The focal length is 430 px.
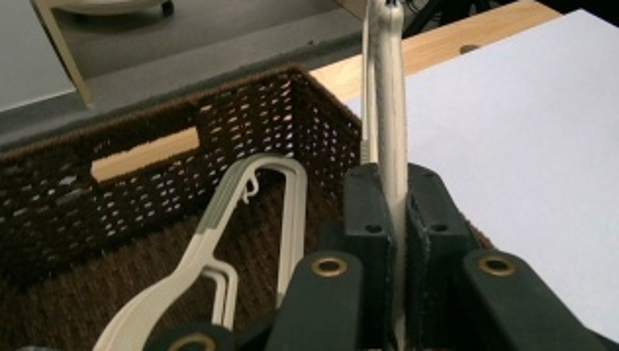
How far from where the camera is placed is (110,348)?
236 millimetres

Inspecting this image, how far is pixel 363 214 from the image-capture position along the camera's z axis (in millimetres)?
86

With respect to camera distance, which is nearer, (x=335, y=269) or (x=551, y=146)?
(x=335, y=269)

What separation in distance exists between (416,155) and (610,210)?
0.202 m

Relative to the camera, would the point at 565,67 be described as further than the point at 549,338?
Yes

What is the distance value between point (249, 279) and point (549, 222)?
28.6cm

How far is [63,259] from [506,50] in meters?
0.598

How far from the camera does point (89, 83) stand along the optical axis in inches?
59.39

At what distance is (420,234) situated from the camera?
3.12 inches

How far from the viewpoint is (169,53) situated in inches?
64.63

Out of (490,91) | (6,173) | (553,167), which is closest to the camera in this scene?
(6,173)

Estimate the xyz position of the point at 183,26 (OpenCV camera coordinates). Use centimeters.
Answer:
(-50.9, -60.6, 177.2)

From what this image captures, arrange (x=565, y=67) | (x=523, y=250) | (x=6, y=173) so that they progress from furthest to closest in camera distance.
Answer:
(x=565, y=67), (x=523, y=250), (x=6, y=173)

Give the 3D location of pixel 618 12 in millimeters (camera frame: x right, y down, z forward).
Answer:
(793, -419, 1021)

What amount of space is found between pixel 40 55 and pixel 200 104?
3.862ft

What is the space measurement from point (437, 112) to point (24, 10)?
116.7 cm

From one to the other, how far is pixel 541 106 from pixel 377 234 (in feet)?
1.727

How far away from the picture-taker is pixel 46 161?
0.294 m

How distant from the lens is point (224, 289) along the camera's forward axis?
30.1 centimetres

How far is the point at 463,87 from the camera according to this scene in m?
0.537

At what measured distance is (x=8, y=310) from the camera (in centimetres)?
30.4

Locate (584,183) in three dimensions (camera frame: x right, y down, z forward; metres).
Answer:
(0.293, 0.008, 0.428)

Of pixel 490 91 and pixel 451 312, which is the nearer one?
pixel 451 312
